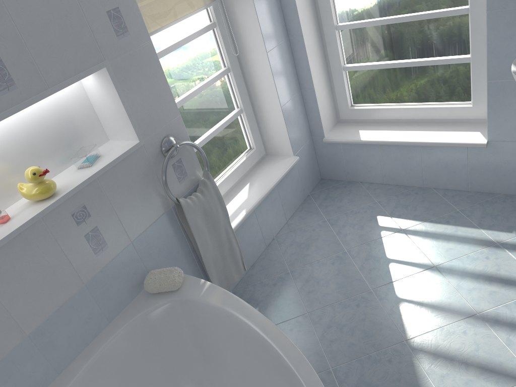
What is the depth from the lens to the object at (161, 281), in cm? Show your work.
Edges: (143, 283), (183, 277)
Physical size parallel to the image plane ≈ 16.9 cm
Apparent size = √((183 − 143)² + (283 − 277)²) = 40 px
Focal length ≈ 450 px
Depth = focal length × physical size / apparent size = 450 × 16.9 / 40 = 190.1 cm
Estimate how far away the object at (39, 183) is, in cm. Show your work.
Edges: (17, 186), (56, 186)
Physical size parallel to the image plane ≈ 13.9 cm
Apparent size = 56 − 17 = 39 px
Depth = focal length × physical size / apparent size = 450 × 13.9 / 39 = 160.4 cm
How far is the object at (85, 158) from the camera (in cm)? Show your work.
Edges: (73, 163), (98, 149)
Physical size parallel to the image plane ≈ 11.5 cm
Apparent size = √((98 − 73)² + (163 − 149)²) = 29 px
Depth = focal length × physical size / apparent size = 450 × 11.5 / 29 = 178.4 cm
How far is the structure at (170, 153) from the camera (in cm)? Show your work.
Edges: (174, 138), (174, 203)
Physical size parallel to the image plane ≈ 29.4 cm
Apparent size = 203 − 138 = 65 px
Depth = focal length × physical size / apparent size = 450 × 29.4 / 65 = 203.5 cm
